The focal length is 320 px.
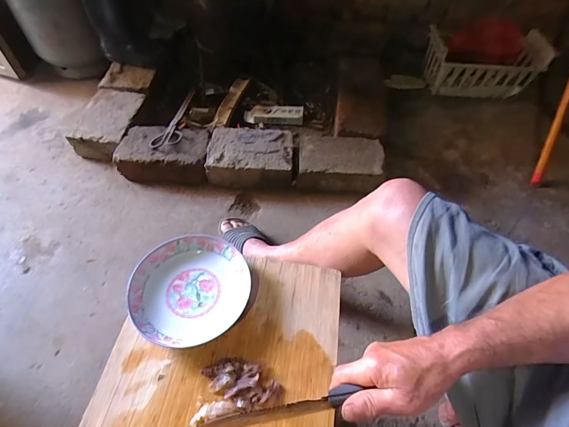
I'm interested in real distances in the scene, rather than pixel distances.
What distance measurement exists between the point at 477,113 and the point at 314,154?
0.904m

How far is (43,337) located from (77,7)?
117.4 cm

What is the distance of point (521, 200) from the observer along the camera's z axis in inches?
43.31

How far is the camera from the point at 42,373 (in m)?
0.689

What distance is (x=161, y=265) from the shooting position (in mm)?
521

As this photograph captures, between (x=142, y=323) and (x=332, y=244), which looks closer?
(x=142, y=323)

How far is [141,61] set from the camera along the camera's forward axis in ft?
4.495

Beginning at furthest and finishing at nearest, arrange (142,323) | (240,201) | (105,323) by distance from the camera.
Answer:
1. (240,201)
2. (105,323)
3. (142,323)

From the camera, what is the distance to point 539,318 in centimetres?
32.0

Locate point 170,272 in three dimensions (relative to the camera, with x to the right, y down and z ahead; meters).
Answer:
(-0.183, 0.093, 0.519)

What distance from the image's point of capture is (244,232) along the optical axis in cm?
86.3

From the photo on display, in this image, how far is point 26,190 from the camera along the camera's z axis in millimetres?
1026

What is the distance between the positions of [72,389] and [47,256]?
0.374 meters

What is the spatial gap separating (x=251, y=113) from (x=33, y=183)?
0.796 metres

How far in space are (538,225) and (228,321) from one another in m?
1.063

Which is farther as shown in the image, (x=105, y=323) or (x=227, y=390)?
(x=105, y=323)

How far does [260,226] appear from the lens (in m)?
0.950

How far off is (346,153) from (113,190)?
0.761 meters

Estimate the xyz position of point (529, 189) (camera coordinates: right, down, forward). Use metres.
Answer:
(0.845, -0.084, 1.123)

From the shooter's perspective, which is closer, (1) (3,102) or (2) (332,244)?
(2) (332,244)

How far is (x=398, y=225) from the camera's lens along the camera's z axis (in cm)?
45.4

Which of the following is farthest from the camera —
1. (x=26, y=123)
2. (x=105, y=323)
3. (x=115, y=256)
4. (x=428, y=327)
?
(x=26, y=123)

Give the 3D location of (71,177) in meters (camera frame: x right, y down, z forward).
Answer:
(-0.711, -0.119, 1.081)
